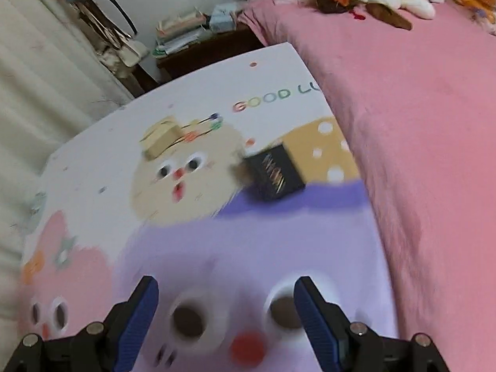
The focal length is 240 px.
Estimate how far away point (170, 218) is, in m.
0.28
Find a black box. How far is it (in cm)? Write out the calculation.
Pixel: (275, 174)
Endpoints: (252, 182), (295, 165)
Span in pixels = √((295 − 252)² + (182 − 165)²) = 46 px
Physical span ≈ 4.8 cm
Depth = focal length × physical span / span in pixels = 240 × 4.8 / 46 = 25.0 cm
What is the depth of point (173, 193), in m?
0.29
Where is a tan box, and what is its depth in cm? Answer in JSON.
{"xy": [161, 138], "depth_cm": 31.0}
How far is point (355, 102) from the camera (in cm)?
40.2
